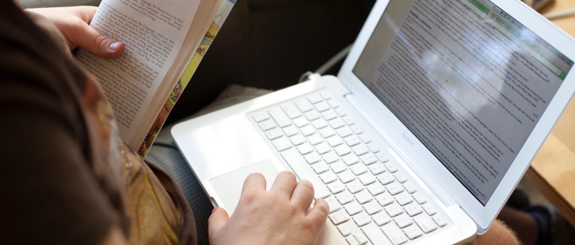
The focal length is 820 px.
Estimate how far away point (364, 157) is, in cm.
107.7
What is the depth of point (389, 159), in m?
1.075
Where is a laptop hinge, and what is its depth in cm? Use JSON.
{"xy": [404, 155], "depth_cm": 108.2}
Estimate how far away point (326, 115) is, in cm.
113.4
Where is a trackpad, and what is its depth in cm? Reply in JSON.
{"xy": [236, 182], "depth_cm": 103.7}
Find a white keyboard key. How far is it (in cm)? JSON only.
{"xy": [304, 171], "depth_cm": 105.6}
